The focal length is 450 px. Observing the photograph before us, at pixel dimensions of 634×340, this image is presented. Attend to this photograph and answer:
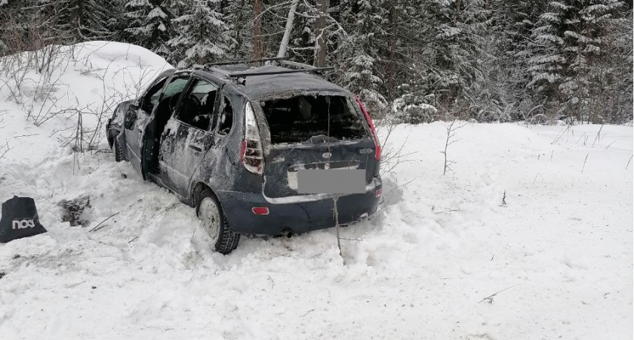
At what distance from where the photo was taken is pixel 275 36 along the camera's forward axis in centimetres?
2483

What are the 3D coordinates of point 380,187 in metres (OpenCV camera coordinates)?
(0.67, 0.18, 4.80)

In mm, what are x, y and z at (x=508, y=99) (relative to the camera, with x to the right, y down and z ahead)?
(14969, -5521, 35594)

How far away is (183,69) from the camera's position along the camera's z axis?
18.2 ft

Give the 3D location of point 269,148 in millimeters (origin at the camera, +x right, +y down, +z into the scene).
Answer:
(-434, -195, 4117)

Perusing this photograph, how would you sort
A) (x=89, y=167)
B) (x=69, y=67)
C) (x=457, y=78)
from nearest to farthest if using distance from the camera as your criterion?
(x=89, y=167) → (x=69, y=67) → (x=457, y=78)

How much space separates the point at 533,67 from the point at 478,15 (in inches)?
222

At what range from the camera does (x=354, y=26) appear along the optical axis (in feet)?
77.6

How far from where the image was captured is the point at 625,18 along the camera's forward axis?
29922 mm

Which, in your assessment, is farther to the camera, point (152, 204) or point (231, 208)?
point (152, 204)

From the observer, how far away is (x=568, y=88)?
87.2 ft

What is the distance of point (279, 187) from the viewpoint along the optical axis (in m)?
4.15

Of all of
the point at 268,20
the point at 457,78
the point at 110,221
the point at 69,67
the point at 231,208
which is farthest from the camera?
the point at 457,78

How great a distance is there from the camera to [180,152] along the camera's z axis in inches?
198

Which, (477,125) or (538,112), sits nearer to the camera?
(477,125)

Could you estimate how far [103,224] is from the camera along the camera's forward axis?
5.01 meters

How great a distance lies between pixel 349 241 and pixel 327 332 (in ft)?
4.46

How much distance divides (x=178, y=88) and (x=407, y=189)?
3.25 meters

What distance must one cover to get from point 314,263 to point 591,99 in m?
20.8

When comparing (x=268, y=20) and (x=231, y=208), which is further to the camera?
(x=268, y=20)

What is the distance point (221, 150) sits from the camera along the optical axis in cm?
433

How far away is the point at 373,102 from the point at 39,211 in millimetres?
16174

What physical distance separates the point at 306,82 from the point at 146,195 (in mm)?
2569
